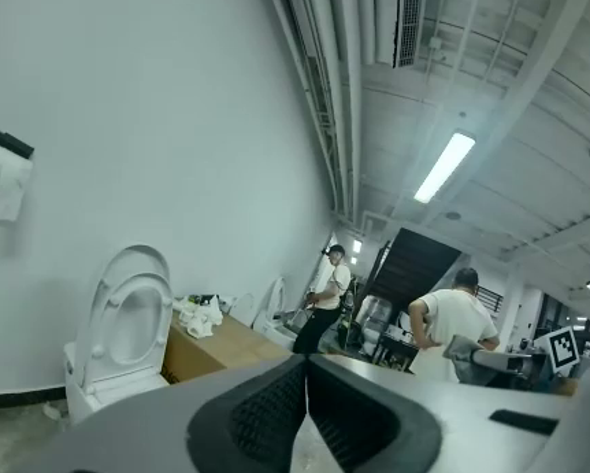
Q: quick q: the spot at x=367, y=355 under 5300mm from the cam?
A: Yes
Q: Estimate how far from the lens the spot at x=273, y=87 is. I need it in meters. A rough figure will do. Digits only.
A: 1.35
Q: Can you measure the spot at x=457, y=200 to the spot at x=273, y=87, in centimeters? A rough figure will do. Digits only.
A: 263
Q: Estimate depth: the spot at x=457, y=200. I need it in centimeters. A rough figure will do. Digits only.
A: 236
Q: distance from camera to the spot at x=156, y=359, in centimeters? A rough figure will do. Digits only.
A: 72
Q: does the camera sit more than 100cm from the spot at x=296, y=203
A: Yes
